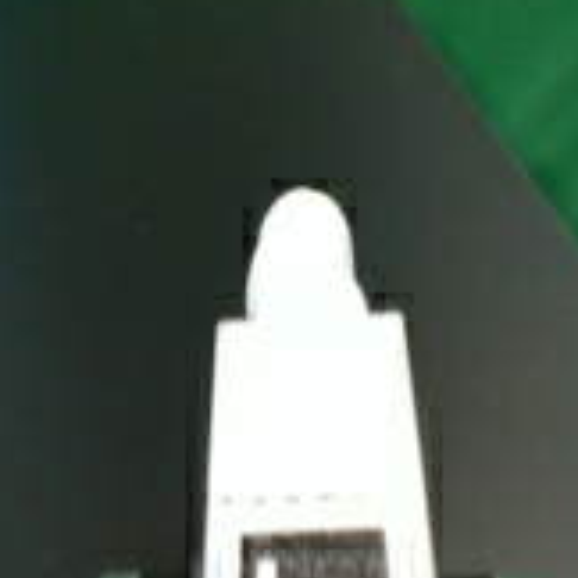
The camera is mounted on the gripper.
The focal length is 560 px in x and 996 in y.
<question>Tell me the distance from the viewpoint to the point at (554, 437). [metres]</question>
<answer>0.175 metres</answer>
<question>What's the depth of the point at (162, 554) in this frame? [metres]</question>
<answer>0.156 metres</answer>
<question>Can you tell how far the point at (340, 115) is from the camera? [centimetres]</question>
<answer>25.2 centimetres</answer>
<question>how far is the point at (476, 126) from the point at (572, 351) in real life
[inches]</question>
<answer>3.1 inches</answer>
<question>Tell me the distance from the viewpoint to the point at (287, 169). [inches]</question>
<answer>9.2 inches</answer>
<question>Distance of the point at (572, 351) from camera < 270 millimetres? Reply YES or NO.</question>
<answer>YES</answer>
